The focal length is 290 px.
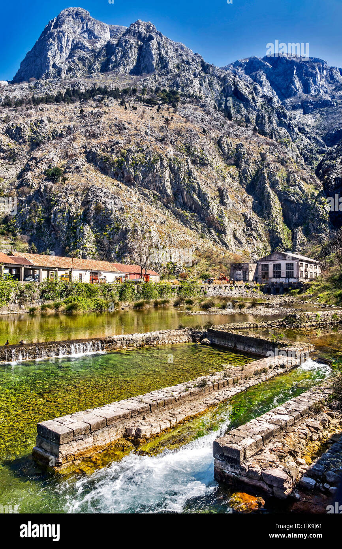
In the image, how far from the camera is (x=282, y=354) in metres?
15.6

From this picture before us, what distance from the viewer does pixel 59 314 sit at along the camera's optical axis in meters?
32.9

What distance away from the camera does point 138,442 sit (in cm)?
704

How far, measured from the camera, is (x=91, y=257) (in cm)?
7762

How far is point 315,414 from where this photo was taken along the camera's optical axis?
799 cm

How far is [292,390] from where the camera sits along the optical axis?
10773 millimetres

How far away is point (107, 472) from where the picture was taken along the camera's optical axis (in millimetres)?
6008

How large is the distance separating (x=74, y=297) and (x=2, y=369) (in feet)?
72.5

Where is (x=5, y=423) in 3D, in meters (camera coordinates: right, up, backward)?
(-4.62, -4.18, -8.12)

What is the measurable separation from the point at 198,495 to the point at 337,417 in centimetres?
476

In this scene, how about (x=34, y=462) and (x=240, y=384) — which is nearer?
(x=34, y=462)

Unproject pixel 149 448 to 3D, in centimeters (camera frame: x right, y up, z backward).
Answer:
(-51, -409, -682)

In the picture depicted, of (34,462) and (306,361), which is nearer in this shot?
(34,462)

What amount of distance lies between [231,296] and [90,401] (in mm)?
49572

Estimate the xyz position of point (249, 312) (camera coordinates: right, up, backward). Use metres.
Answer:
(10.19, -4.93, -37.59)

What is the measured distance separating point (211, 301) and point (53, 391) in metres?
38.2

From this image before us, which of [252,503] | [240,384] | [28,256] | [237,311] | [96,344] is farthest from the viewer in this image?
[28,256]

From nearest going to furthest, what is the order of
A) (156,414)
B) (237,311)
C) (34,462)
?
(34,462), (156,414), (237,311)

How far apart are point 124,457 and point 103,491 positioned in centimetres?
108

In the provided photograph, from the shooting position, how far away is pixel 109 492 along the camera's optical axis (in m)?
5.45

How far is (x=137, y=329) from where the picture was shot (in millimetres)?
23938

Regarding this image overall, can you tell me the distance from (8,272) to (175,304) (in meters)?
27.0

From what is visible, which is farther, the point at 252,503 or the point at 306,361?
the point at 306,361
